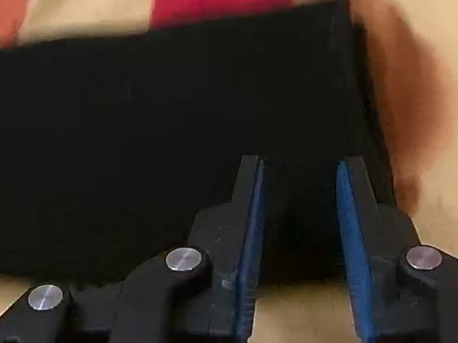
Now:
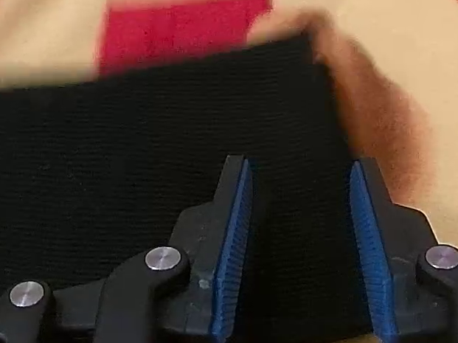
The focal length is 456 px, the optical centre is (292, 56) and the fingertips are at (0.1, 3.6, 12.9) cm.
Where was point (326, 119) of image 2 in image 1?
[354, 83]
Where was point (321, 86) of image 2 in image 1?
[354, 48]
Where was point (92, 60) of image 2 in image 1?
[146, 15]
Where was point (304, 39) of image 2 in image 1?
[344, 2]
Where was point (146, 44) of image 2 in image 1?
[198, 0]
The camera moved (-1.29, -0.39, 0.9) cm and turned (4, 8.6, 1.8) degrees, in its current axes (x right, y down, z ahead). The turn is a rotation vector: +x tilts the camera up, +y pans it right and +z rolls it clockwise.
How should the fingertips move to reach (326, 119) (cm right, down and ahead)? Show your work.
Match in image 1: (354, 83)
Lens distortion: small
With the camera's turn undone = (354, 83) rotated by (-4, -8.6, -1.8) degrees = (287, 114)
Shift in x = 287 - 326 = -39 px
Pixels from centre = 287 - 292 = -5 px
Depth = (focal length * move right - pixels from centre * move ahead) / shift = (456 * (-1.29) - (-5) * 0.9) / (-39) = (-588.24 - (-4.5)) / (-39) = -583.74 / (-39) = 15.0 cm
Right of the camera = (x - centre x) * depth / focal length = (326 - 292) * 15.0 / 456 = 1.1 cm
Down from the camera = (y - centre y) * depth / focal length = (119 - 56) * 15.0 / 456 = 2.1 cm
Offset = (right, down, depth) - fingertips = (1.1, 2.1, 15.0) - (0.1, 3.6, 12.9) = (1.0, -1.5, 2.1) cm
Would closing now pinch that exact spot? no
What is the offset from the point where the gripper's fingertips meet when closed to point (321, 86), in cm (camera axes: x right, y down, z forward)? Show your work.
Match in image 1: (354, 48)
Lens distortion: small
With the camera's turn undone = (354, 48) rotated by (-4, -8.6, -1.8) degrees = (285, 79)
Shift in x = 285 - 321 = -36 px
Pixels from centre = 285 - 292 = -7 px
Depth = (focal length * move right - pixels from centre * move ahead) / shift = (456 * (-1.29) - (-7) * 0.9) / (-36) = (-588.24 - (-6.3)) / (-36) = -581.94 / (-36) = 16.2 cm
Right of the camera = (x - centre x) * depth / focal length = (321 - 292) * 16.2 / 456 = 1.0 cm
Down from the camera = (y - centre y) * depth / focal length = (86 - 56) * 16.2 / 456 = 1.1 cm
Offset = (right, down, depth) - fingertips = (1.0, 1.1, 16.2) - (0.1, 3.6, 12.9) = (0.9, -2.5, 3.3) cm
Would closing now pinch that exact spot? no
